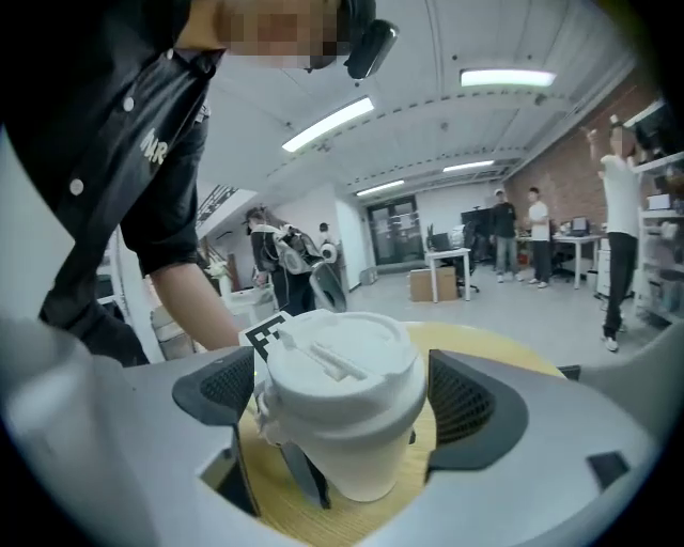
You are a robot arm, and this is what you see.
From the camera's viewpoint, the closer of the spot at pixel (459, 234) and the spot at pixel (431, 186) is the spot at pixel (459, 234).
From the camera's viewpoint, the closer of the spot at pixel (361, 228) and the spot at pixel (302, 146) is the spot at pixel (302, 146).
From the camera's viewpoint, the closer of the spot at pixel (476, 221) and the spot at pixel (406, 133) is the spot at pixel (406, 133).
